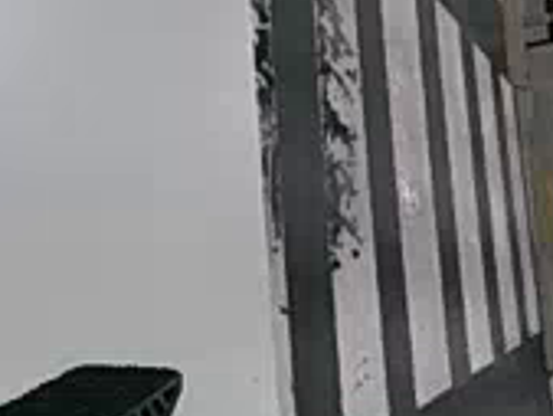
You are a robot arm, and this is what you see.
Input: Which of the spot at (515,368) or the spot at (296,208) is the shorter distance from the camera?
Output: The spot at (296,208), I think.
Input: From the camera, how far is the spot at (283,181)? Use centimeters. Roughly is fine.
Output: Estimated at 230 cm.
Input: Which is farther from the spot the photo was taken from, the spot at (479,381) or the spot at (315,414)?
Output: Farther: the spot at (479,381)
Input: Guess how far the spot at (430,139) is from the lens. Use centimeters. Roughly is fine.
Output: About 376 cm from the camera.
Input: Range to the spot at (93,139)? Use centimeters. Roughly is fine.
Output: Depth: 50 cm.
